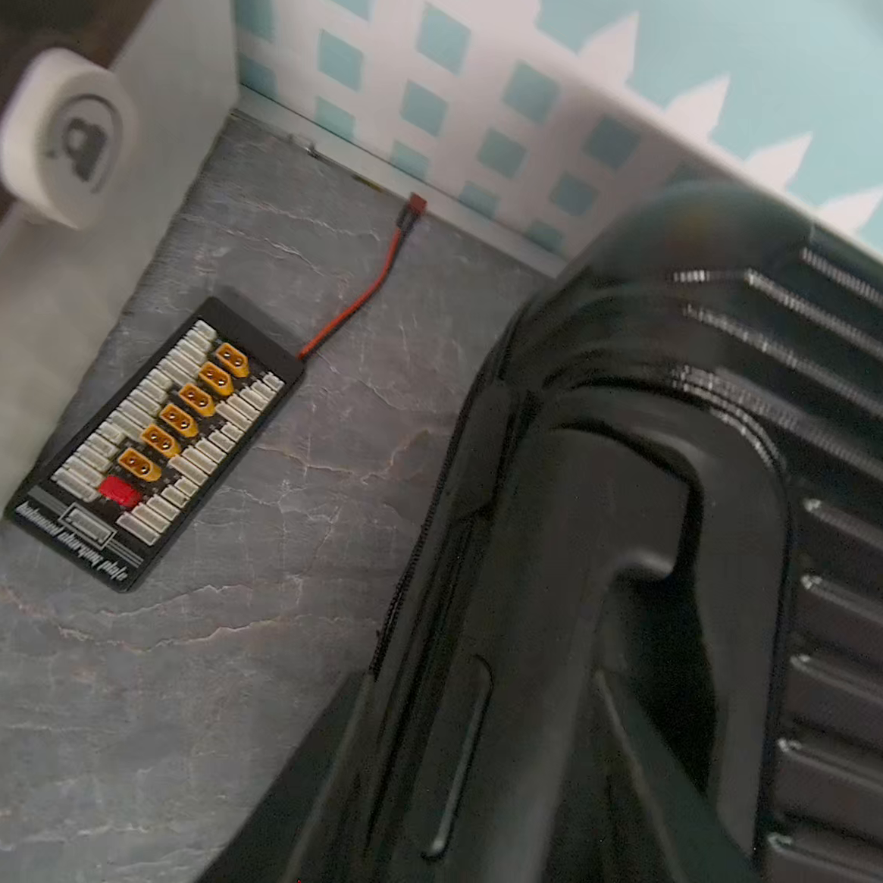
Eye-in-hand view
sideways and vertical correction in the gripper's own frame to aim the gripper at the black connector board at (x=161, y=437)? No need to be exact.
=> Left: 16 centimetres, down: 4 centimetres.
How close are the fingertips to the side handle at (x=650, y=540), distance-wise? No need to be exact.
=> 6 centimetres.
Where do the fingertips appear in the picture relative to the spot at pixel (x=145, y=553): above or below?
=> Below.
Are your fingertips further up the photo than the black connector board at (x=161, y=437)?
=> No.
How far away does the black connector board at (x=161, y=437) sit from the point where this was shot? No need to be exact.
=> 26 centimetres.
